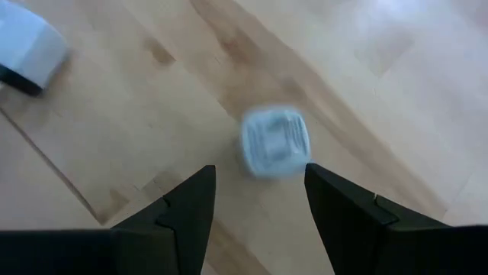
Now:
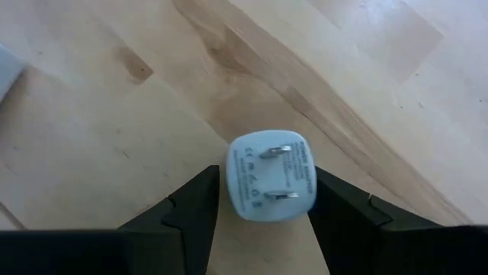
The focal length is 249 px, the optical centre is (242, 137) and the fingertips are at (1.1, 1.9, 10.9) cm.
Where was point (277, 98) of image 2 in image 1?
[277, 85]
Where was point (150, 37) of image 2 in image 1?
[173, 30]
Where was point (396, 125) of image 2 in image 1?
[374, 112]
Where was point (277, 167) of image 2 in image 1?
[280, 137]
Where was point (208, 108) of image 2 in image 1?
[220, 91]
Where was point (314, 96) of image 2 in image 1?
[307, 85]
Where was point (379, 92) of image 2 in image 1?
[361, 84]
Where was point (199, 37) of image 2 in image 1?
[213, 33]
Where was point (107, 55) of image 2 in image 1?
[136, 44]
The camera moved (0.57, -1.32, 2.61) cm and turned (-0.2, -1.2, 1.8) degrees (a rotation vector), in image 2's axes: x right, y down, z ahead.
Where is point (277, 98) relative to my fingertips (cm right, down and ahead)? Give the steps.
Same point in image 1: (277, 85)
Lens distortion: small
Without the rotation = (277, 85) rotated by (0.2, 1.2, -1.8) degrees = (281, 83)
Parallax in y = 83 − 98 = -15 px
Pixels from centre = 83 − 137 = -54 px
Depth = (focal length × move down − pixels from centre × move ahead) / parallax = (249 × (-1.32) − (-54) × 2.61) / (-15) = (-328.68 − (-140.94)) / (-15) = -187.74 / (-15) = 12.5 cm
Right of the camera = (x − centre x) × depth / focal length = (277 − 242) × 12.5 / 249 = 1.8 cm
Down from the camera = (y − centre y) × depth / focal length = (98 − 137) × 12.5 / 249 = -2.0 cm
From the fingertips = (right, down, depth) − fingertips = (1.8, -2.0, 12.5) − (1.1, 1.9, 10.9) = (0.7, -3.9, 1.6) cm
Between the fingers? no
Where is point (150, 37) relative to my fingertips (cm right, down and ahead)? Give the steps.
Same point in image 1: (173, 30)
Lens distortion: small
Without the rotation = (173, 30) rotated by (0.2, 1.2, -1.8) degrees = (175, 32)
Parallax in x = 175 − 150 = 25 px
Pixels from centre = 175 − 242 = -67 px
Depth = (focal length × move right − pixels from centre × move ahead) / parallax = (249 × 0.57 − (-67) × 2.61) / 25 = (141.93 − (-174.87)) / 25 = 316.8 / 25 = 12.7 cm
Right of the camera = (x − centre x) × depth / focal length = (150 − 242) × 12.7 / 249 = -4.7 cm
Down from the camera = (y − centre y) × depth / focal length = (37 − 137) × 12.7 / 249 = -5.1 cm
From the fingertips = (right, down, depth) − fingertips = (-4.7, -5.1, 12.7) − (1.1, 1.9, 10.9) = (-5.8, -7.0, 1.8) cm
Between the fingers? no
